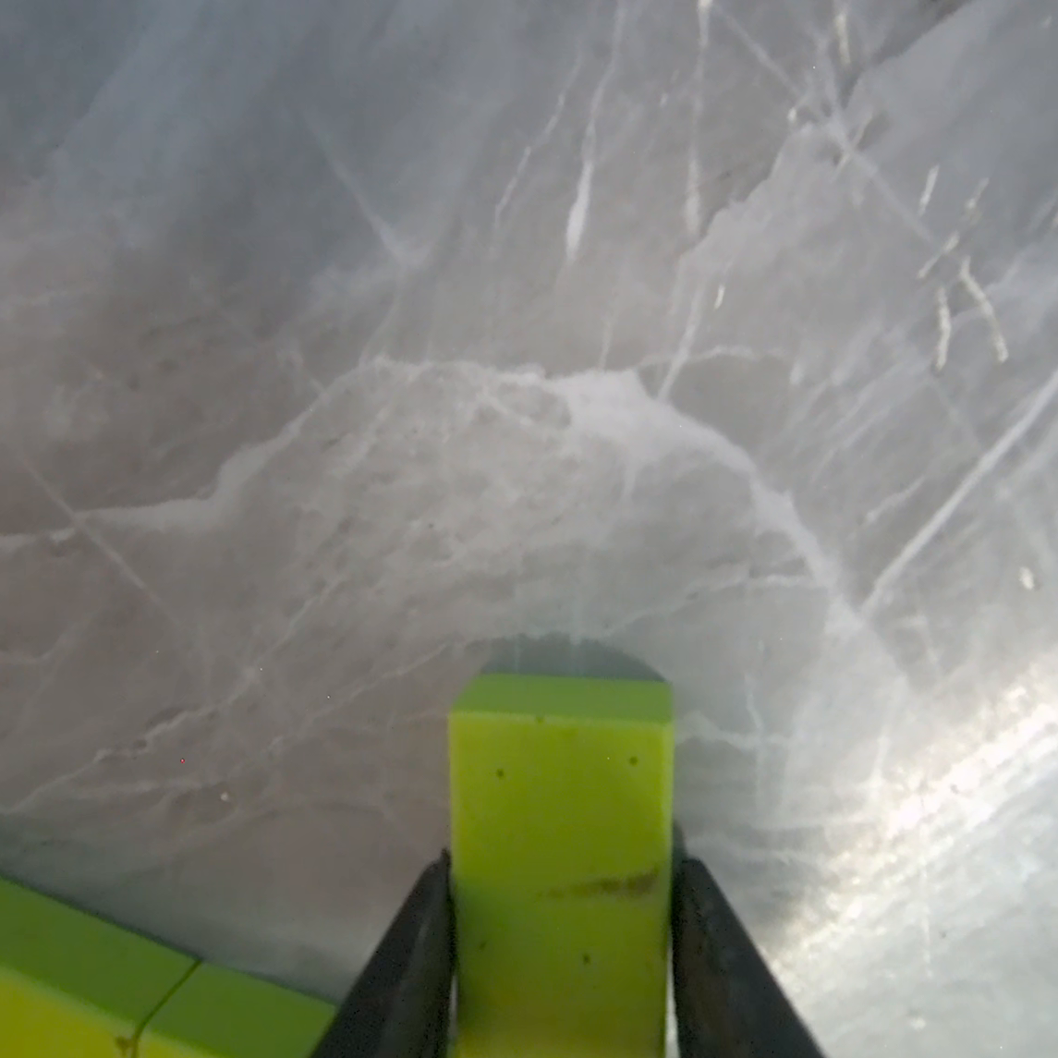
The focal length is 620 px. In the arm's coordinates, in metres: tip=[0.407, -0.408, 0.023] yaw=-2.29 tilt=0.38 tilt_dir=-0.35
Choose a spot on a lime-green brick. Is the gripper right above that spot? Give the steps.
Lime-green brick: at (559, 768)
Spot straight below the gripper: (566, 896)
Error right in the image ≈ 0.001 m
Error up in the image ≈ 0.023 m
Image right, in the arm's axes = (cos(yaw), sin(yaw)) = (cos(-2.29), sin(-2.29)) = (-0.659, -0.752)
Image up, in the arm's axes = (-sin(yaw), cos(yaw)) = (0.752, -0.659)
Move = error right · image right + error up · image up = 0.001 · (-0.659, -0.752) + 0.023 · (0.752, -0.659) = (0.017, -0.016) m
Goal = tip + move = (0.407, -0.408) + (0.017, -0.016) = (0.424, -0.424) m
Length of the move = √(0.017² + (-0.016)²) = 0.023 m
Lined up (within 0.02 m)? 0.023 ≥ 0.02, so no
